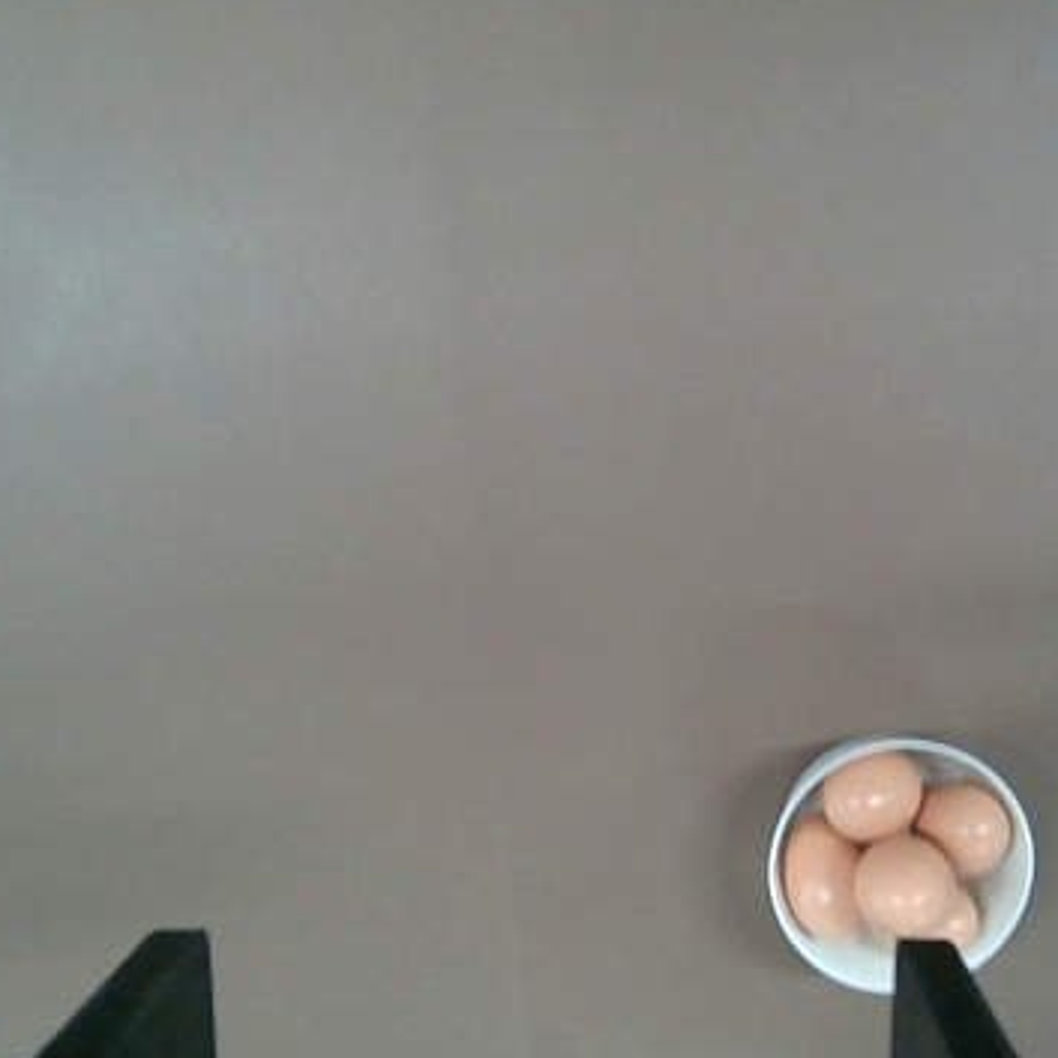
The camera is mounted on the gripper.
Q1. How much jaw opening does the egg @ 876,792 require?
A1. 4.5 cm

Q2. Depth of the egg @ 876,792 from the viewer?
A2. 50.6 cm

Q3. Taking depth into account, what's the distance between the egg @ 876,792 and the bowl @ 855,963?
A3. 8.4 cm

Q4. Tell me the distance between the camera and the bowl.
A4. 52.4 cm

